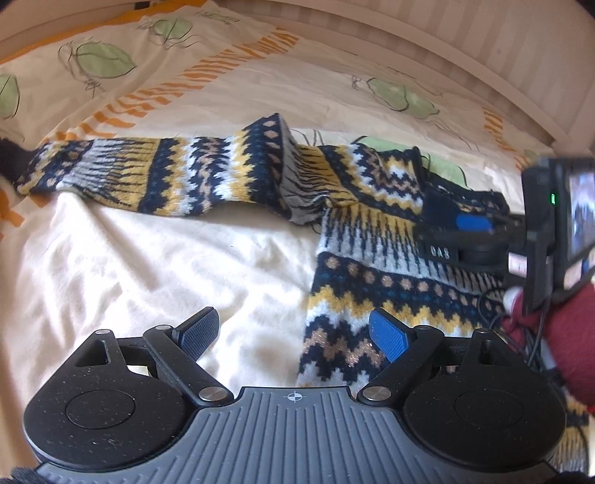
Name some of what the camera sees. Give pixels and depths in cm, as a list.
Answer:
- small knitted sweater (372,290): 19.7 cm
- cream duvet (112,63): 35.7 cm
- pale striped headboard (446,41): 72.8 cm

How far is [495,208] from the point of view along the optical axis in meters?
0.332

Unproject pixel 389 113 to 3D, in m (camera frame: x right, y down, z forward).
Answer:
(0.184, -0.267, 0.471)

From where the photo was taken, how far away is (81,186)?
181 mm

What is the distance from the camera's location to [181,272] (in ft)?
0.579

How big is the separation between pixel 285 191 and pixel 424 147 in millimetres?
334

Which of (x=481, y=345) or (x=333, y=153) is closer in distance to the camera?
(x=481, y=345)

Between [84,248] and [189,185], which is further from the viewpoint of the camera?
[189,185]

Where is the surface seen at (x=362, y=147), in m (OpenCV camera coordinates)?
(0.085, -0.129, 0.325)

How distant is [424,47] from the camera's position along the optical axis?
29.82 inches

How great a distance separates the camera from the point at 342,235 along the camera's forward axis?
0.746ft

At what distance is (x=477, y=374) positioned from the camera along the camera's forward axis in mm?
61

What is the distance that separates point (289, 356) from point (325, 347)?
0.022 metres

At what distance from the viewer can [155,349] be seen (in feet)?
0.256

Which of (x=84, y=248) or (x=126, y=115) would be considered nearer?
(x=84, y=248)

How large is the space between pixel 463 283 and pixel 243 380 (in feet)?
0.695

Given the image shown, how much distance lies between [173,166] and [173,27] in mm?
571

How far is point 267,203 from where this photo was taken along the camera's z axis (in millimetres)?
200
